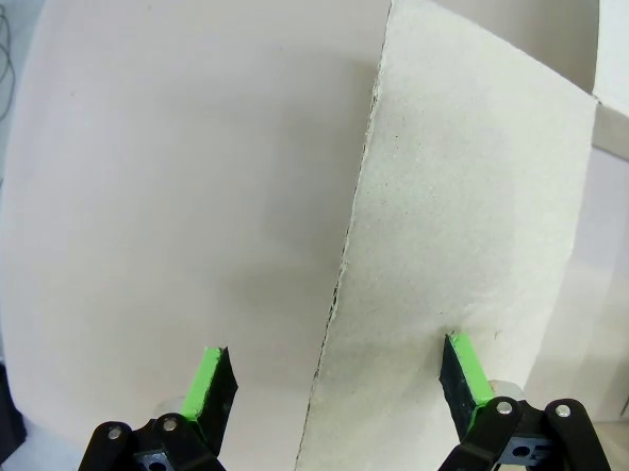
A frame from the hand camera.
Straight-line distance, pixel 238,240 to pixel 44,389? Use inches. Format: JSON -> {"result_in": 11.5}
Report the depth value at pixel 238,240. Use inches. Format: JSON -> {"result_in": 11.1}
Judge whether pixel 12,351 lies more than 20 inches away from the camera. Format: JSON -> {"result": false}
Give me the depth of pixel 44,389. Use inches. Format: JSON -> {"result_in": 12.8}
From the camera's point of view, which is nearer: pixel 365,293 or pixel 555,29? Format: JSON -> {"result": "pixel 365,293"}
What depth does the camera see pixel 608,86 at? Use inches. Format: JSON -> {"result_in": 5.9}
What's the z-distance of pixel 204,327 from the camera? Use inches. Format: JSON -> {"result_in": 11.6}
